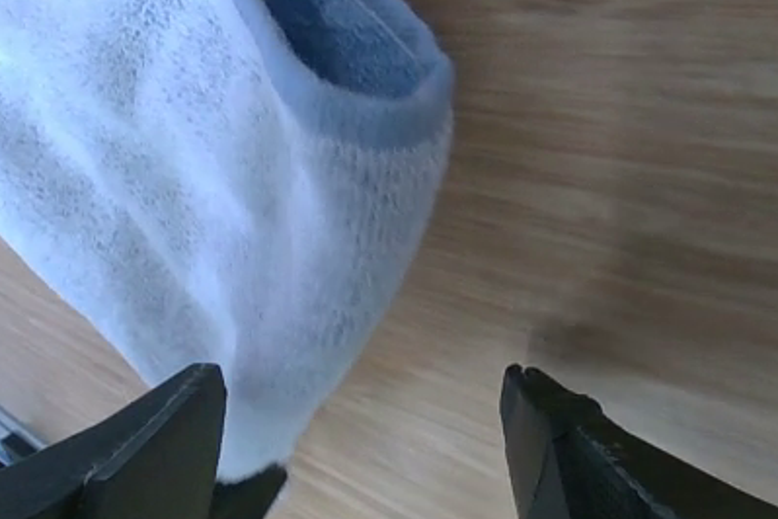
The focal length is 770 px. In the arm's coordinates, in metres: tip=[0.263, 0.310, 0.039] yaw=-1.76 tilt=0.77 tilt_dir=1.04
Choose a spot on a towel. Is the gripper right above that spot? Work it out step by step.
Towel: at (135, 61)
Where the gripper would land: (448, 321)
Gap right in the image ≈ -0.080 m
Gap up in the image ≈ 0.042 m
Image right, in the arm's axes = (cos(yaw), sin(yaw)) = (cos(-1.76), sin(-1.76)) = (-0.188, -0.982)
Image up, in the arm's axes = (-sin(yaw), cos(yaw)) = (0.982, -0.188)
Move = gap right · image right + gap up · image up = -0.080 · (-0.188, -0.982) + 0.042 · (0.982, -0.188) = (0.056, 0.071) m
New position = tip + move = (0.263, 0.310) + (0.056, 0.071) = (0.319, 0.381) m
Length of the move = √(0.056² + 0.071²) = 0.090 m
Lined up (within 0.02 m)? 0.090 ≥ 0.02, so no
